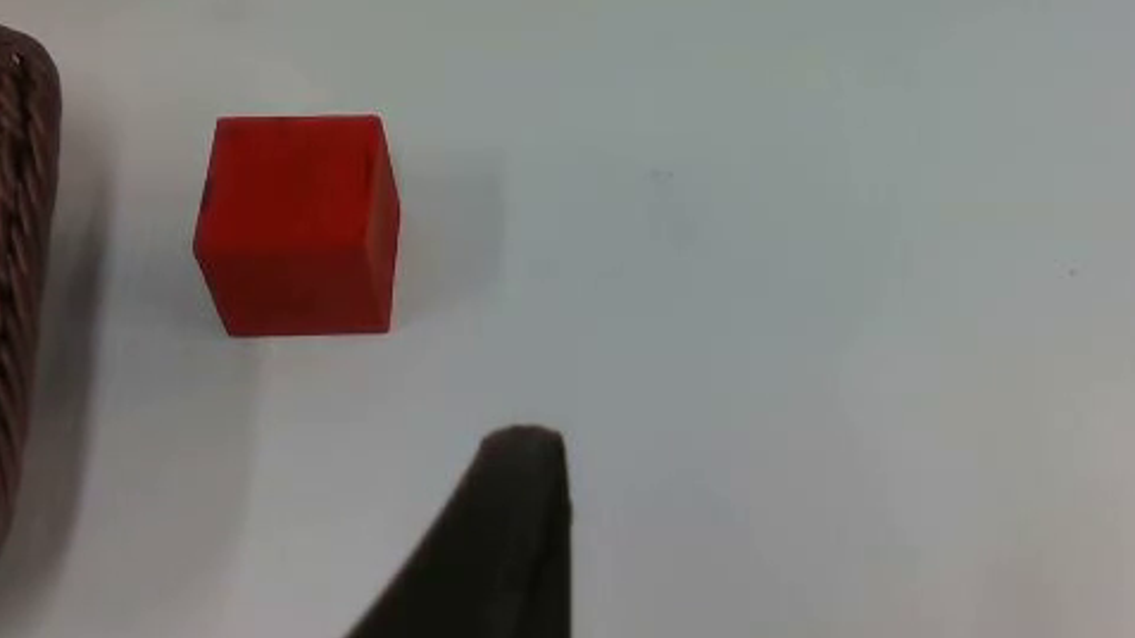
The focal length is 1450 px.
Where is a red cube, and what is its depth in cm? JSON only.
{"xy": [296, 227], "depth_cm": 40.6}
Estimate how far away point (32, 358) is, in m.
0.375
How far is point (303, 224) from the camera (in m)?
0.407
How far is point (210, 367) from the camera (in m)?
0.437
